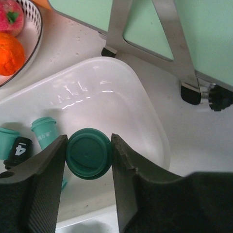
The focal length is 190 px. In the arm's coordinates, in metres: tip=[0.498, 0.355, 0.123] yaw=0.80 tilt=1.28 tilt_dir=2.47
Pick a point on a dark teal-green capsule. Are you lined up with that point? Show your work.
Dark teal-green capsule: pixel (88, 154)
Spot straight below the gripper: (82, 140)
Offset right in the picture ≈ 0.009 m
Offset up in the picture ≈ -0.014 m
Picture right, in the arm's axes = (cos(yaw), sin(yaw)) = (cos(0.80), sin(0.80)) = (0.697, 0.717)
Picture up, in the arm's axes = (-sin(yaw), cos(yaw)) = (-0.717, 0.697)
Move = offset right · picture right + offset up · picture up = 0.009 · (0.697, 0.717) + (-0.014) · (-0.717, 0.697) = (0.016, -0.003) m
Goal = tip + move = (0.498, 0.355) + (0.016, -0.003) = (0.514, 0.352) m
Length of the move = √(0.016² + (-0.003)²) = 0.016 m
Lined up (within 0.02 m)? 0.016 < 0.02, so yes
